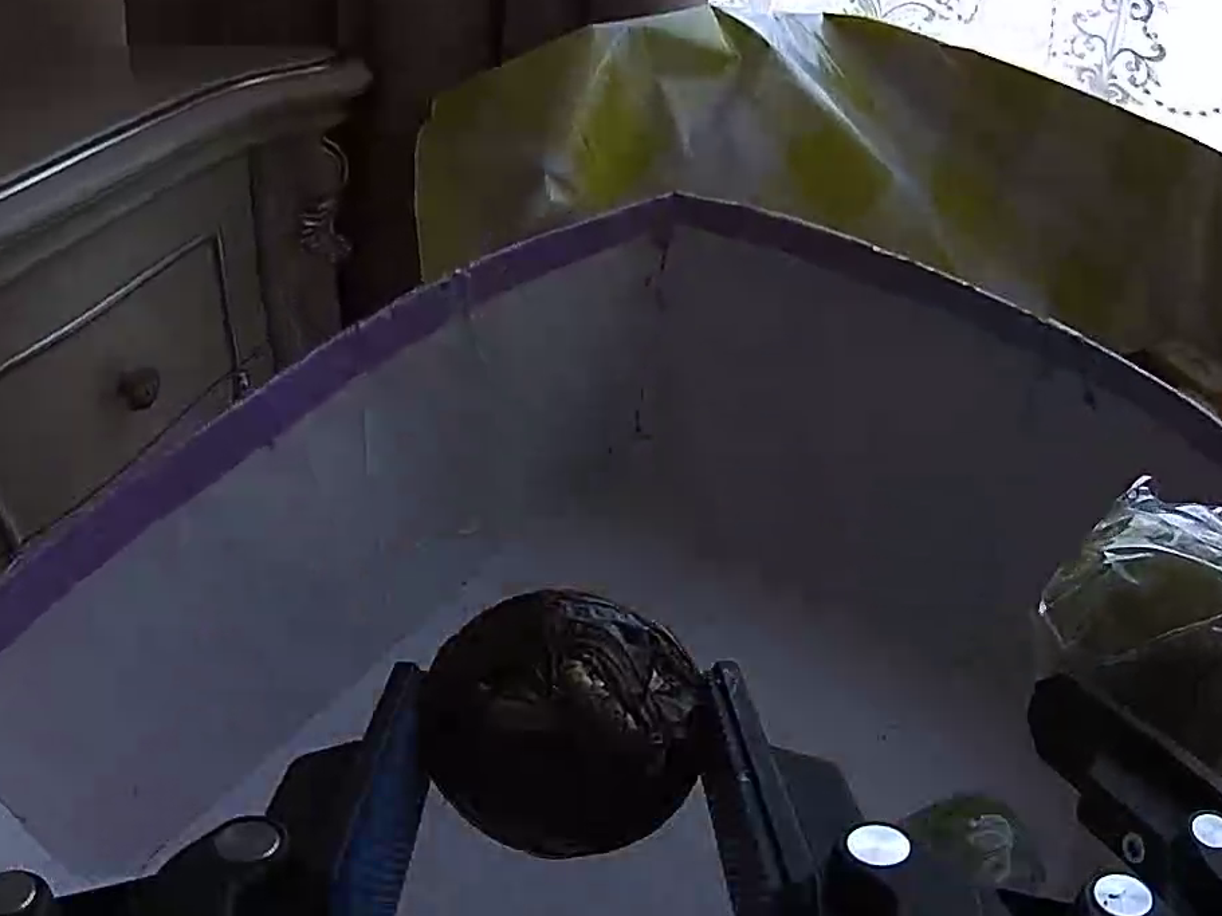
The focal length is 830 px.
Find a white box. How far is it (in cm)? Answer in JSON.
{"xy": [298, 428], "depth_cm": 20.8}
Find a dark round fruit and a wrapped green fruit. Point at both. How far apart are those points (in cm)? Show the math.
Dark round fruit: at (564, 719), depth ≈ 10.5 cm
Wrapped green fruit: at (1170, 622), depth ≈ 11.5 cm
Offset across the image ≈ 10.5 cm
Depth offset = 11.5 - 10.5 = 1.0 cm
Total distance = √(offset across the image² + depth offset²) = √(10.5² + 1.0²) = 10.5 cm
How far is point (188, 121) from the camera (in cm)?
39.5
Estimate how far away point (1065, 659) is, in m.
0.128
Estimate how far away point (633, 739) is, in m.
0.105
